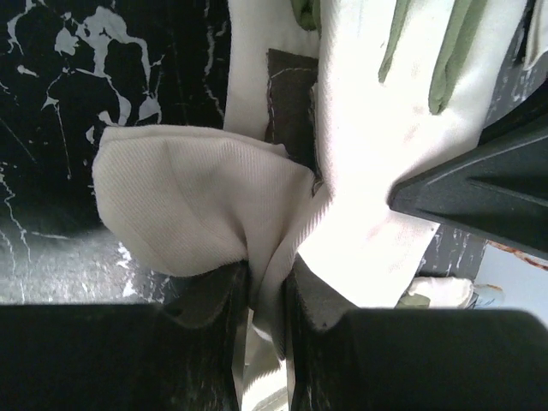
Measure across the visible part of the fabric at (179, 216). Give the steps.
Actual size ≈ 6.9 cm
Endpoints: (94, 189), (295, 253)
Apparent size = √((295 − 94)² + (253 − 189)²) = 211 px
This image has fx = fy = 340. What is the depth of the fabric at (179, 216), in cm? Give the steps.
Distance from the camera = focal length × actual size ÷ apparent size = 340 × 6.9 ÷ 211 = 11.1 cm
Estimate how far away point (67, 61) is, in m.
0.110
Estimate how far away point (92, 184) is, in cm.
12.9
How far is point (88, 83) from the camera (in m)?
0.117
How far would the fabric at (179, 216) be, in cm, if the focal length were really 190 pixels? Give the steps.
Distance from the camera = focal length × actual size ÷ apparent size = 190 × 6.9 ÷ 211 = 6.2 cm
